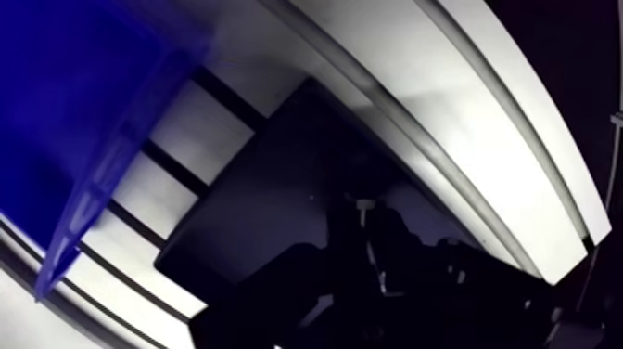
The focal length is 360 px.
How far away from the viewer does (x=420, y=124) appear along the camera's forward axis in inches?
6.81

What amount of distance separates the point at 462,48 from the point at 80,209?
190 mm

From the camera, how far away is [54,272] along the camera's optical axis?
141 mm

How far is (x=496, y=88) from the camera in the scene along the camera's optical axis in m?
0.17

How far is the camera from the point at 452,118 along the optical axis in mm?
168

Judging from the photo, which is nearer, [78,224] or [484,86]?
[78,224]

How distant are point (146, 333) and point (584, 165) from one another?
34.2cm

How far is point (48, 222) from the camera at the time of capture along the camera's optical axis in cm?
17.8

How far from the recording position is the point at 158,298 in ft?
0.76

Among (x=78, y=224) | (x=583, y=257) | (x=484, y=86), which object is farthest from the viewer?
(x=583, y=257)

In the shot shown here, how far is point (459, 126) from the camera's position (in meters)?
0.17

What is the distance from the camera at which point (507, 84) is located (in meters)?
0.16

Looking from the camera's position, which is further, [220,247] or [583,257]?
[583,257]

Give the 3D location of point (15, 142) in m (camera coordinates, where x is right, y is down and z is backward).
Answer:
(-0.183, -0.023, -0.175)

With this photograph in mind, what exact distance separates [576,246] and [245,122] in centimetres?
24.8

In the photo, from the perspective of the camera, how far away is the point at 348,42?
0.508 ft

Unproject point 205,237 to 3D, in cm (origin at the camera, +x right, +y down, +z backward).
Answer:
(-4.7, 3.0, -17.3)

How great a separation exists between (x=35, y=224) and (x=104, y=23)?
4.91 inches

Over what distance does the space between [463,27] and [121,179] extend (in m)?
0.20

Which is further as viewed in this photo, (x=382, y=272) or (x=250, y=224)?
(x=250, y=224)

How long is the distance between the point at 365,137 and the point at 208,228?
88mm

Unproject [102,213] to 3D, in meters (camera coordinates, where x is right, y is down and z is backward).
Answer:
(-0.122, 0.022, -0.198)

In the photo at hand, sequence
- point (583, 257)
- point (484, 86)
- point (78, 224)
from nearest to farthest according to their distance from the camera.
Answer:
point (78, 224)
point (484, 86)
point (583, 257)
